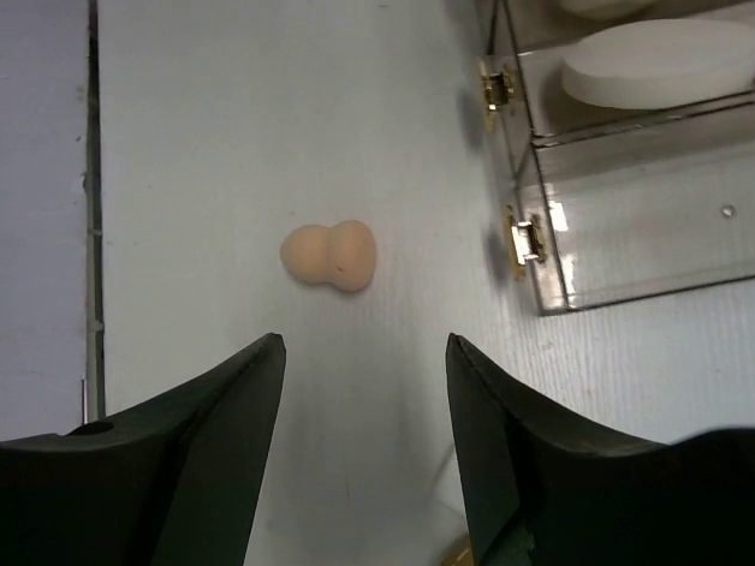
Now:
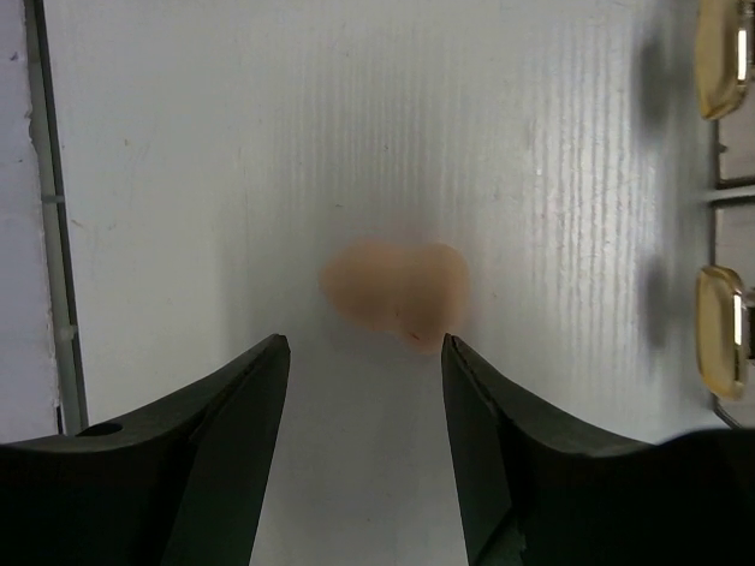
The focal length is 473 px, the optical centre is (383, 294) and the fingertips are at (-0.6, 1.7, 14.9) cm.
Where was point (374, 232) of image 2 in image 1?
[316, 225]
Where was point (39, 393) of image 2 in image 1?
[71, 369]
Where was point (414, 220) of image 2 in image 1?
[341, 215]
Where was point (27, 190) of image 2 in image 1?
[78, 222]
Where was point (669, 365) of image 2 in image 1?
[509, 290]
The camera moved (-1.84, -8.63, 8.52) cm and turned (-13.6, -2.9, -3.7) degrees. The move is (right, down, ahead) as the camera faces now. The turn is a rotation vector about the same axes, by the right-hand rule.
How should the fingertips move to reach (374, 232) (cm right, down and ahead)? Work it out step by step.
Match in image 1: (316, 225)
Lens distortion: small
Corrected for the turn = (316, 225) rotated by (13.6, 2.9, 3.7) degrees = (345, 101)
Disparity in y = 101 - 232 = -131 px
Pixels from centre = 101 - 294 = -193 px
Depth = (focal length * move down - pixels from centre * move ahead) / disparity = (473 * (-8.63) - (-193) * 8.52) / (-131) = (-4081.99 - (-1644.36)) / (-131) = -2437.63 / (-131) = 18.6 cm
Right of the camera = (x - centre x) * depth / focal length = (374 - 383) * 18.6 / 473 = -0.4 cm
Down from the camera = (y - centre y) * depth / focal length = (232 - 294) * 18.6 / 473 = -2.4 cm
Offset = (right, down, depth) - fingertips = (-0.4, -2.4, 18.6) - (-0.6, 1.7, 14.9) = (0.2, -4.1, 3.7) cm
Between the fingers? no
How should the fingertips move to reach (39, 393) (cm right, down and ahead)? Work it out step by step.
Match in image 1: (71, 369)
Lens distortion: small
Corrected for the turn = (71, 369) rotated by (13.6, 2.9, 3.7) degrees = (105, 237)
Disparity in y = 237 - 393 = -156 px
Pixels from centre = 237 - 294 = -57 px
Depth = (focal length * move down - pixels from centre * move ahead) / disparity = (473 * (-8.63) - (-57) * 8.52) / (-156) = (-4081.99 - (-485.64)) / (-156) = -3596.35 / (-156) = 23.1 cm
Right of the camera: about -17.1 cm
Down from the camera: about 4.9 cm
Offset = (right, down, depth) - fingertips = (-17.1, 4.9, 23.1) - (-0.6, 1.7, 14.9) = (-16.5, 3.2, 8.2) cm
Between the fingers? no
